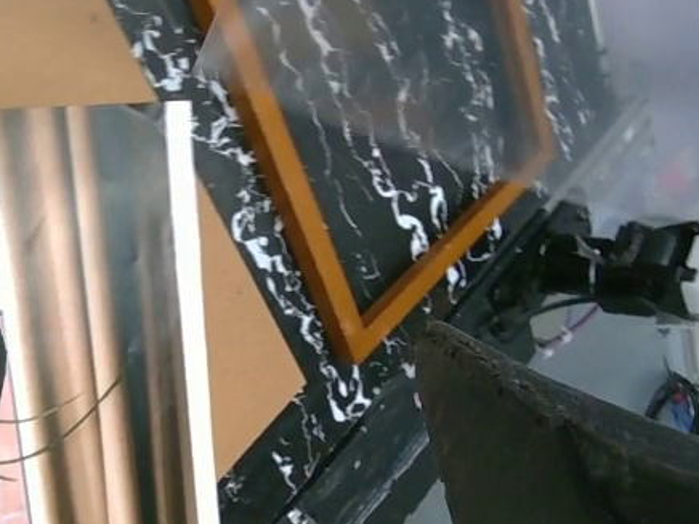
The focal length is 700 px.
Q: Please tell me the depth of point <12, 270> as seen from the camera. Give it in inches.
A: 13.6 inches
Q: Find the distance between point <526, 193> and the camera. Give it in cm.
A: 74.1 centimetres
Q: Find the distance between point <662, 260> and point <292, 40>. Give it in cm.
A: 39.1 centimetres
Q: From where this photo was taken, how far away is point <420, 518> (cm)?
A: 66.6 centimetres
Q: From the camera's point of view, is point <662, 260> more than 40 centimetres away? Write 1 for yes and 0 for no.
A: 1
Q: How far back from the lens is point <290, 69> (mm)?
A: 486 millimetres
